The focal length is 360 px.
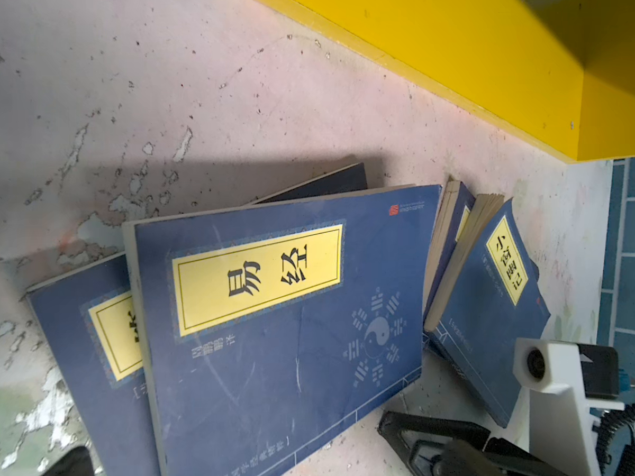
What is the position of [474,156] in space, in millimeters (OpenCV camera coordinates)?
(138, -68, 352)

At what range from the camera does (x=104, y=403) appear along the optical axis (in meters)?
0.125

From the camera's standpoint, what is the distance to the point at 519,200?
427 mm

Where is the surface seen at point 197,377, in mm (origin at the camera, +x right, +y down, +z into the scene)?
(-51, 55, 141)

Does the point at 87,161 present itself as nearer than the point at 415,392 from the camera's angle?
Yes

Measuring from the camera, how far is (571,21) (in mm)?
467

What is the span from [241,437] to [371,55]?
8.80 inches

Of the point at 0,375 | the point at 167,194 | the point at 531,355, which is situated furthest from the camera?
the point at 531,355

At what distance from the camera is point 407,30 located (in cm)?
25.6

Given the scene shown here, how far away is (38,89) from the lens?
0.120 m

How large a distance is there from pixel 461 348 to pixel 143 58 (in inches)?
11.61

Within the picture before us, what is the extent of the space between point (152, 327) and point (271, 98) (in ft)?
0.414

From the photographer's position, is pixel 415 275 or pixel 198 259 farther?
pixel 415 275

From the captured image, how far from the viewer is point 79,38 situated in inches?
5.07

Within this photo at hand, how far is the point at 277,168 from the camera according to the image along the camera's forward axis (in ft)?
0.644

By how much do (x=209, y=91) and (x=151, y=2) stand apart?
0.131ft

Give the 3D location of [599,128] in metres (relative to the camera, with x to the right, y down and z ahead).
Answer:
(0.333, -0.121, 0.494)

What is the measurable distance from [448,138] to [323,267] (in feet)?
0.636

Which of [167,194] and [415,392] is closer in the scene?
[167,194]

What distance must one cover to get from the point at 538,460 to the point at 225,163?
23.7cm

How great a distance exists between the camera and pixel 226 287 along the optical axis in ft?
0.479

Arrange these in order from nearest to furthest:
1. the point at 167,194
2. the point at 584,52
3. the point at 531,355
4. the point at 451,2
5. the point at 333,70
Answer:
the point at 167,194 < the point at 333,70 < the point at 531,355 < the point at 451,2 < the point at 584,52

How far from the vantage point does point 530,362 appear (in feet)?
0.813
